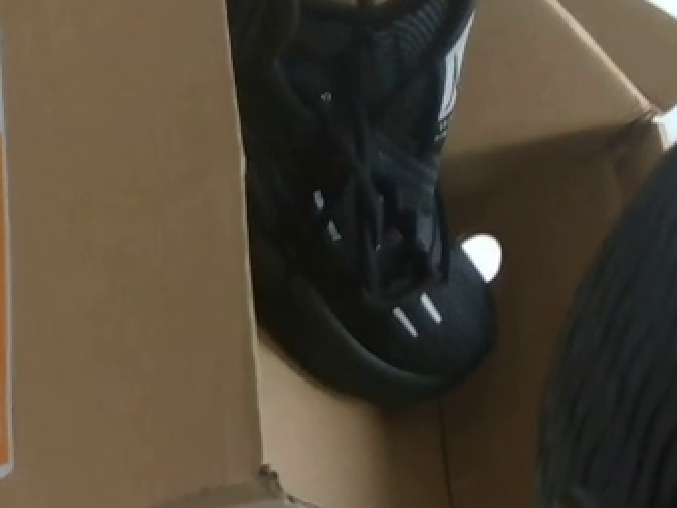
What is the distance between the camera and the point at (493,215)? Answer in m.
approximately 0.559 meters
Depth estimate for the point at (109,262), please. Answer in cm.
approximately 23.4 centimeters
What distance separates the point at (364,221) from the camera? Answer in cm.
approximately 38.4 centimeters
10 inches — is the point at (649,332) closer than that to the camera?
yes
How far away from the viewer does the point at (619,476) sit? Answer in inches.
approximately 5.5 inches
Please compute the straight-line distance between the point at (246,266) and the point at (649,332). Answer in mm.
approximately 90 millimeters
